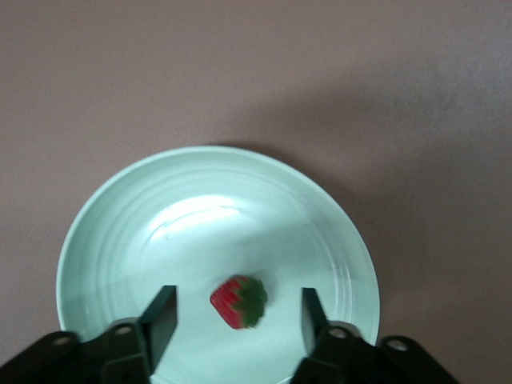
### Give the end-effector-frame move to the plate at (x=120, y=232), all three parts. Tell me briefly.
Move the gripper 8.0 cm to the left, 3.5 cm up and 4.0 cm forward.

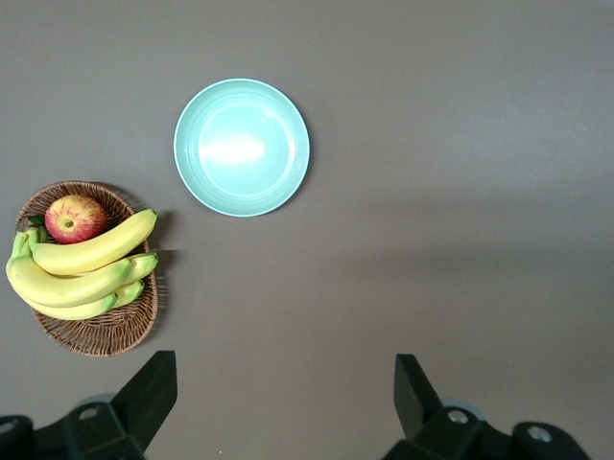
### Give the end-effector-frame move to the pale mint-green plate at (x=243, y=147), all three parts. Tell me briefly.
Move the gripper 9.1 cm to the left, 15.8 cm up and 41.0 cm forward.

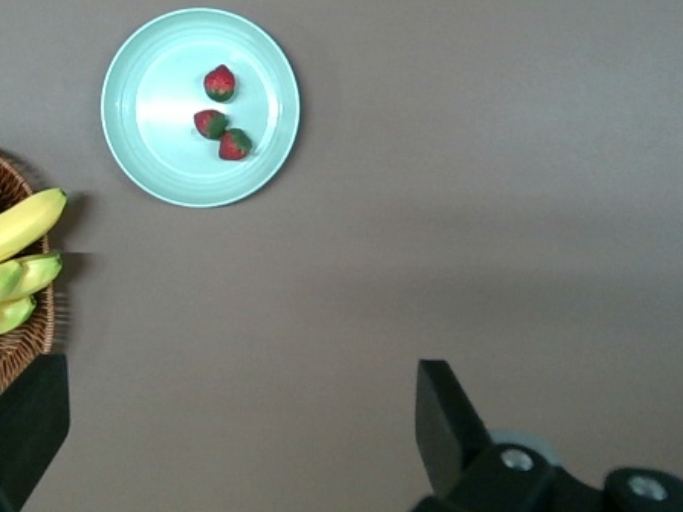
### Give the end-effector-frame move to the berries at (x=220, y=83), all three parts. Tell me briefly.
Move the gripper 5.0 cm to the left, 10.9 cm up and 43.0 cm forward.

